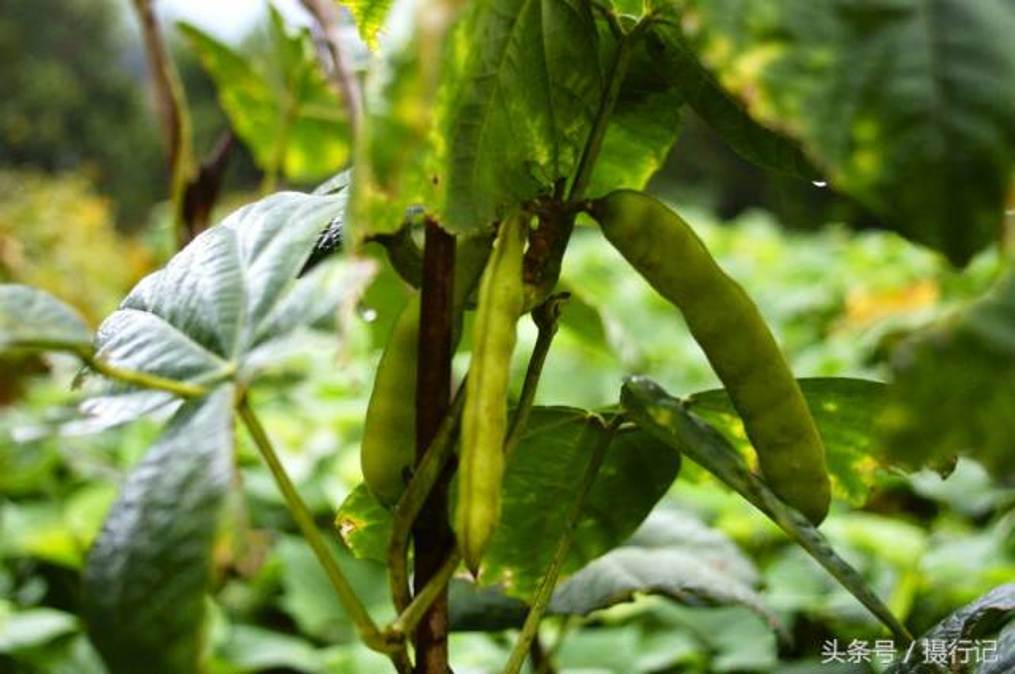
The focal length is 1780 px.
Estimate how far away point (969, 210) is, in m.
0.412
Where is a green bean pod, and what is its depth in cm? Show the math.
Location: (490, 395)
Endpoints: (468, 566), (509, 218)
Apparent span = sqrt((509 - 468)^2 + (566 - 218)^2) = 350 px
Real span ≈ 9.6 cm
Distance = focal length * real span / apparent span = 1780 * 9.6 / 350 = 48.8 cm
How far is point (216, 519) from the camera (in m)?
0.436
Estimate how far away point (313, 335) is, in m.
0.456
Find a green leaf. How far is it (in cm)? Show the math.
Location: (743, 482)
Endpoints: (628, 381), (907, 635)
Apparent span = sqrt((907 - 628)^2 + (635 - 381)^2) = 377 px
Real span ≈ 10.9 cm
Distance = focal length * real span / apparent span = 1780 * 10.9 / 377 = 51.5 cm
